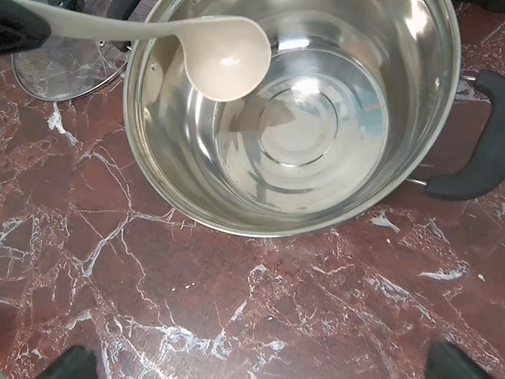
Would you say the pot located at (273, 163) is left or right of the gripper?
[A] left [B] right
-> B
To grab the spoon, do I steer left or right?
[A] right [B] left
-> B
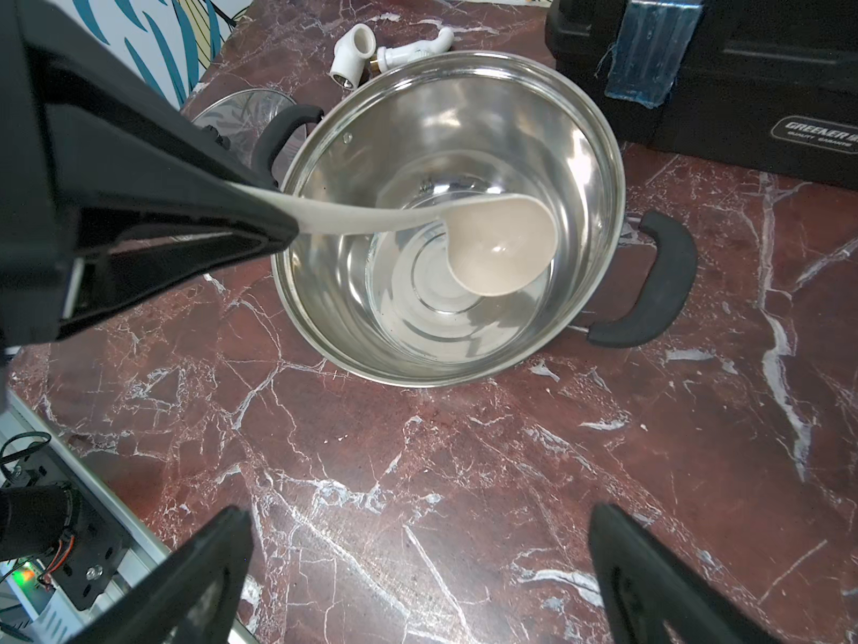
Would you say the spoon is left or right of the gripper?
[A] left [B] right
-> B
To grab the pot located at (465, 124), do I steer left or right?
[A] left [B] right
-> B
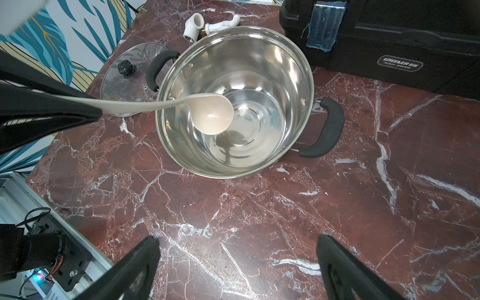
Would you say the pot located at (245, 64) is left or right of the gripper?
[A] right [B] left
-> A
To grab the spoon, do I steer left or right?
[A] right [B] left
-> B
